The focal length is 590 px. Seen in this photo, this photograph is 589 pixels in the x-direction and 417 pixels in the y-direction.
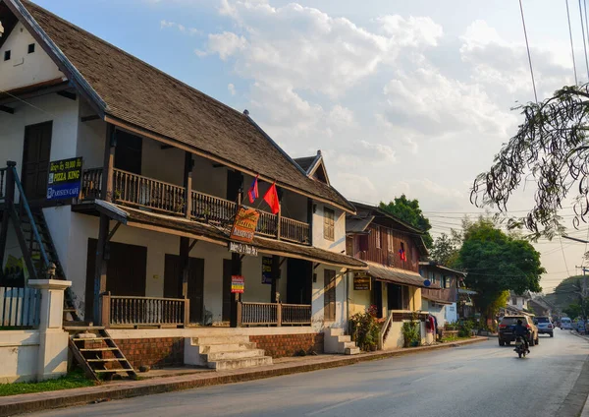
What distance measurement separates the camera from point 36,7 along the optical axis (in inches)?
711

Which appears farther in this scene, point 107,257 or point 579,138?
point 107,257

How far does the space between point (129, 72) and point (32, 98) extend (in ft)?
12.0

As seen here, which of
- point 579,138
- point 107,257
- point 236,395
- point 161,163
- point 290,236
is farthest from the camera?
point 290,236

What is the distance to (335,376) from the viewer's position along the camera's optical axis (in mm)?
16594

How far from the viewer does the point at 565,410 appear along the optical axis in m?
10.7

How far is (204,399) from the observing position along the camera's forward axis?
11.4 metres

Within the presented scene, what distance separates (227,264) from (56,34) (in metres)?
9.51

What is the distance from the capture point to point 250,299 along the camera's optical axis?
2303 cm

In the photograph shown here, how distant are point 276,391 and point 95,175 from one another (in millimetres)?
7157

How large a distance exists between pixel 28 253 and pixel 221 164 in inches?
276

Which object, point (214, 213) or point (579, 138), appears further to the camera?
point (214, 213)

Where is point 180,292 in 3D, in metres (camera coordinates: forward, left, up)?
(16.88, 3.29, -2.42)

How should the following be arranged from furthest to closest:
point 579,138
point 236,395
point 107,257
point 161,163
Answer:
point 161,163
point 107,257
point 236,395
point 579,138

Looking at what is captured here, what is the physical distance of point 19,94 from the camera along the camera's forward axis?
16.6m

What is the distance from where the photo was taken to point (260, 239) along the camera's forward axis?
2052cm

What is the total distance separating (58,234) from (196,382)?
523 cm

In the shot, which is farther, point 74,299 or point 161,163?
point 161,163

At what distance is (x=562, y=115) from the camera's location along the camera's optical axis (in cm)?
998

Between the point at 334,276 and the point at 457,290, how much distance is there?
31555 mm

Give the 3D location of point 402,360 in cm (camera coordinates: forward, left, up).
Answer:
(2280, -422, -590)

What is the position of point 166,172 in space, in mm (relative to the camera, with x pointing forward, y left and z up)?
(19031, 4159, 1163)

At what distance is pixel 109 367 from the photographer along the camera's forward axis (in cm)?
1352
